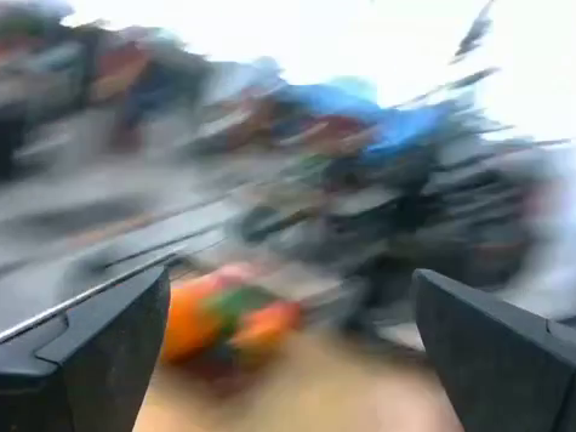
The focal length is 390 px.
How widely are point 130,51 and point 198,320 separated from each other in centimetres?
438.9

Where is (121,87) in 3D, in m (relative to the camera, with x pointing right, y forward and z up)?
(-1.818, 4.183, 1.398)

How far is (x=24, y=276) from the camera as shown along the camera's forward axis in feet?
6.53

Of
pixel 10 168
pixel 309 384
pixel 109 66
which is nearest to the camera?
pixel 309 384

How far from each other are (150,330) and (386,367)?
0.62 metres

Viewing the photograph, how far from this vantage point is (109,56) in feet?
13.32

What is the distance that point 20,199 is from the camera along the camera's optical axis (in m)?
2.89

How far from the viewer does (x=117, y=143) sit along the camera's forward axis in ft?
13.98

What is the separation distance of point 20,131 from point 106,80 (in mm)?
1377

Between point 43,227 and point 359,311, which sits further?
point 43,227

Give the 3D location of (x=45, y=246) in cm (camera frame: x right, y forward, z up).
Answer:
(-151.0, 234.1, -19.3)

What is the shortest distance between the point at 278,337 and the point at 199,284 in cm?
14.0

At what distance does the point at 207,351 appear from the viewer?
485 mm

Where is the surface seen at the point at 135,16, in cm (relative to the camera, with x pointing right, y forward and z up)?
(-161.3, 403.9, 210.4)

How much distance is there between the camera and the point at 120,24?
13.216 feet

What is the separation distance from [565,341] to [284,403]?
46.6 cm

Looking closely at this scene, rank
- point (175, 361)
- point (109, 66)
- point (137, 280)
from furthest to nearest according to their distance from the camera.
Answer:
1. point (109, 66)
2. point (175, 361)
3. point (137, 280)

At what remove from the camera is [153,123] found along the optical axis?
4.32 meters

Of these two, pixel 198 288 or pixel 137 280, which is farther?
pixel 198 288

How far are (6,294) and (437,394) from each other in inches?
78.68

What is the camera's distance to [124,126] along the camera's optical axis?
4261mm

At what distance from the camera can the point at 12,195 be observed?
2906mm

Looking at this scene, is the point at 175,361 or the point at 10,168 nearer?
the point at 175,361
